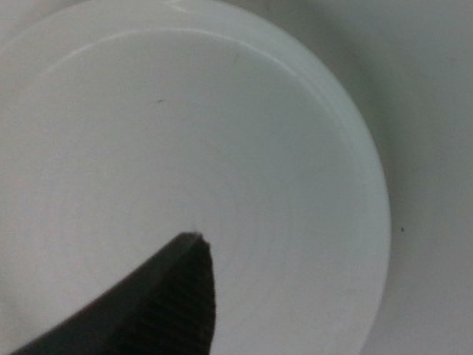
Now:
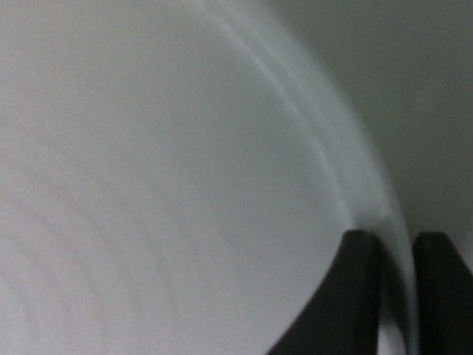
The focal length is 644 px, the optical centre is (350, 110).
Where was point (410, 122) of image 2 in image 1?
[382, 152]
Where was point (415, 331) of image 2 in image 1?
on the gripper
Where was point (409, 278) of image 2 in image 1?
on the gripper
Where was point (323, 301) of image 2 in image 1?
on the gripper
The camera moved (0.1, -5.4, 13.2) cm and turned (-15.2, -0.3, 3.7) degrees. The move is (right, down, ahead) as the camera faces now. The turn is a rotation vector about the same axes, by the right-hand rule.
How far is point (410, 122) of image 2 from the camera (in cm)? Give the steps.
Match in image 1: (382, 152)
Lens distortion: small
Without the rotation = (382, 152) rotated by (15.2, 0.3, -3.7) degrees = (383, -23)
Parallax in y = -23 - 122 = -145 px
Pixels from centre = -23 - 110 = -133 px
Depth = (focal length * move down - pixels from centre * move ahead) / parallax = (644 * (-5.4) - (-133) * 13.2) / (-145) = (-3477.6 - (-1755.6)) / (-145) = -1722 / (-145) = 11.9 cm
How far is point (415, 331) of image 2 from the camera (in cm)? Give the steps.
Match in image 1: it moves with the camera, so can't triangulate
Estimated depth ~ 10.7 cm
